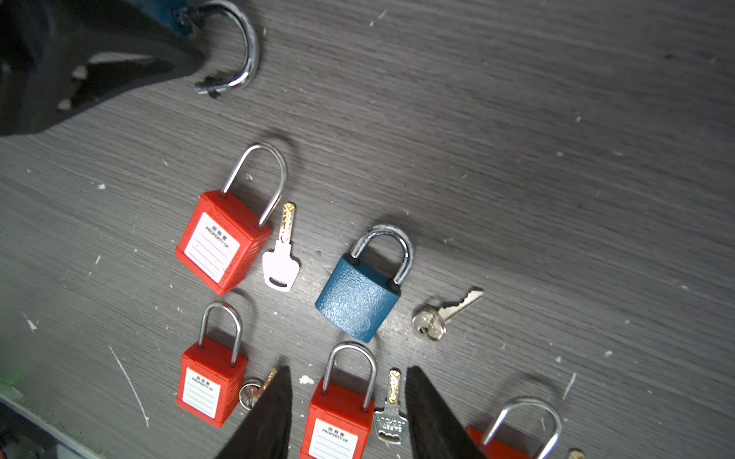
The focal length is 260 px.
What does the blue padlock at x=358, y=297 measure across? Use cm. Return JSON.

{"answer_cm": 3.6}

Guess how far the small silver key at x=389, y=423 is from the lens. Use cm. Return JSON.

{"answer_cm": 16.8}

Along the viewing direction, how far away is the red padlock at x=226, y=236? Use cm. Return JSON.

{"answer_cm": 14.3}

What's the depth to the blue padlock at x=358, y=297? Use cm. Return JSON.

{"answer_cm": 13.9}

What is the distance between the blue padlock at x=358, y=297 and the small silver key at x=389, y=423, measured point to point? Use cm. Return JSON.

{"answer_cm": 9.1}

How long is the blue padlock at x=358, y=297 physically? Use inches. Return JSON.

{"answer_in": 2.5}

